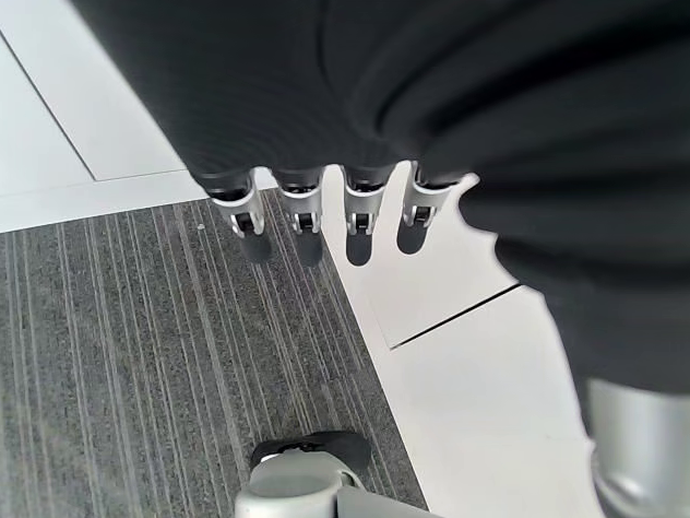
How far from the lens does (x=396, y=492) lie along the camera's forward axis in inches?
20.83

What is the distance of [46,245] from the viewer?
569mm

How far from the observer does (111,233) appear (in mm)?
603

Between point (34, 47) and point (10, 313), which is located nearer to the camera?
point (34, 47)

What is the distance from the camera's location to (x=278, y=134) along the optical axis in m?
0.074

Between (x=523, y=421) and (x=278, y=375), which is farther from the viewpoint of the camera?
(x=278, y=375)

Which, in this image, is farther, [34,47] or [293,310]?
[293,310]

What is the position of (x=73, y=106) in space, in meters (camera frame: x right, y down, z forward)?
(-0.351, -0.197, 0.470)

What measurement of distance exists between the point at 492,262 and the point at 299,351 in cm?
37.3

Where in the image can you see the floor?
(161, 357)

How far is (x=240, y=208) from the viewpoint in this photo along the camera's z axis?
134 millimetres

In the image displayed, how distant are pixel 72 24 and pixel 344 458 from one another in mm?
636

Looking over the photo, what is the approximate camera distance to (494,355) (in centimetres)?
34.9

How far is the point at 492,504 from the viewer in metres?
0.385

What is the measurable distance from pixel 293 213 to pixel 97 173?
581 mm

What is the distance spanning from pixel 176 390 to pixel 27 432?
0.607 ft

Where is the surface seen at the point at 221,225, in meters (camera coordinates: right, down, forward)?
(-0.230, -0.061, 0.655)

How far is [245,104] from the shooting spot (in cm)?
6.7
